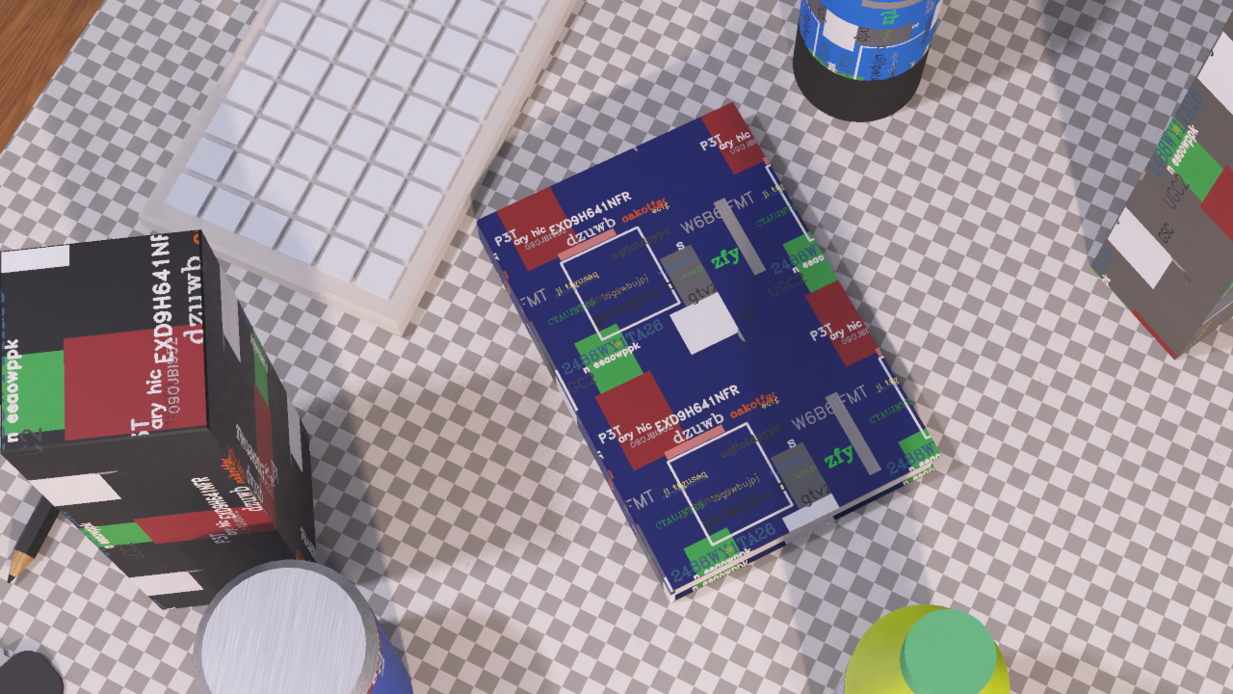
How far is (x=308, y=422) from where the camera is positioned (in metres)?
0.844

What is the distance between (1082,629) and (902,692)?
18.0cm

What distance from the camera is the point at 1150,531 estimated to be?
822mm

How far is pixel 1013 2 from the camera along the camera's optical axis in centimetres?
91.2

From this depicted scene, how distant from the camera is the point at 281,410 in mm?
769

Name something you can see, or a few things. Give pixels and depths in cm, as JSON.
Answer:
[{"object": "book", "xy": [705, 350], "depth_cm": 83.1}]

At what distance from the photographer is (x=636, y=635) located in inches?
31.88

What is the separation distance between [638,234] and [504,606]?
171mm

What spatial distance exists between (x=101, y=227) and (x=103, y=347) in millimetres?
271

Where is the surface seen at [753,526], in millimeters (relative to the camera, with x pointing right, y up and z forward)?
(57, -74, 804)

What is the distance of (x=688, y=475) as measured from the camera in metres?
0.812

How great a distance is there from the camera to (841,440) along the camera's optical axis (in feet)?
2.678

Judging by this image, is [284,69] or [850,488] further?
[284,69]

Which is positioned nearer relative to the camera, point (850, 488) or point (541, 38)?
point (850, 488)

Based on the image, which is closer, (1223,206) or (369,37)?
(1223,206)

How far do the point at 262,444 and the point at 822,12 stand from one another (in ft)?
0.985

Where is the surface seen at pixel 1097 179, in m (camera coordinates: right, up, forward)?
(0.217, 0.075, 0.880)

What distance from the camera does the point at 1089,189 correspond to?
87.8 centimetres
